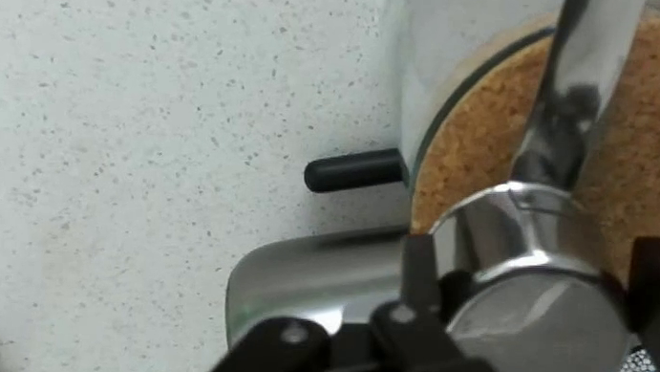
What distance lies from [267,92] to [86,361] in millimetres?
242

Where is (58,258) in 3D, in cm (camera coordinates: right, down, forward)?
(-17.0, 4.6, 46.4)

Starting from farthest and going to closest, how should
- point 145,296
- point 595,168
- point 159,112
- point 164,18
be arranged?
point 145,296
point 159,112
point 164,18
point 595,168

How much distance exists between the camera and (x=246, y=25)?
39.0cm

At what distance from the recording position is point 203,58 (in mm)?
400

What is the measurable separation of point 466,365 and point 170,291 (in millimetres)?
400

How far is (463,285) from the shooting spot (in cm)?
14.9

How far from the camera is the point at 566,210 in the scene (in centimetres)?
15.9

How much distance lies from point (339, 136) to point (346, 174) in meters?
0.03

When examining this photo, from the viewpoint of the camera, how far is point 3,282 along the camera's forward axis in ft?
1.55

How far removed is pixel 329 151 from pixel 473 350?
28.0 cm

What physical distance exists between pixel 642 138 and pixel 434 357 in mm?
109

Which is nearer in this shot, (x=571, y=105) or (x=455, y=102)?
(x=571, y=105)

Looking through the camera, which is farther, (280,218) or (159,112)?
(280,218)

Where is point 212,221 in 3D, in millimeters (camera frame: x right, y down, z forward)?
(-73, 22, 451)

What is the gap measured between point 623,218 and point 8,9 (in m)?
0.33

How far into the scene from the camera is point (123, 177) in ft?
1.43

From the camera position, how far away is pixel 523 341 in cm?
15.2

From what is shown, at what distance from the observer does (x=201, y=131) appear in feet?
1.38

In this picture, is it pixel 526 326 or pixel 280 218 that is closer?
pixel 526 326

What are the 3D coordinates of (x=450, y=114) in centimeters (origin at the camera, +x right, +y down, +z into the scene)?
(3.3, -1.9, 18.8)

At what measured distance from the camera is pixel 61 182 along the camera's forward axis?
438 millimetres

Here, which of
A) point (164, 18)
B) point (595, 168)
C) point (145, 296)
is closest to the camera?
point (595, 168)
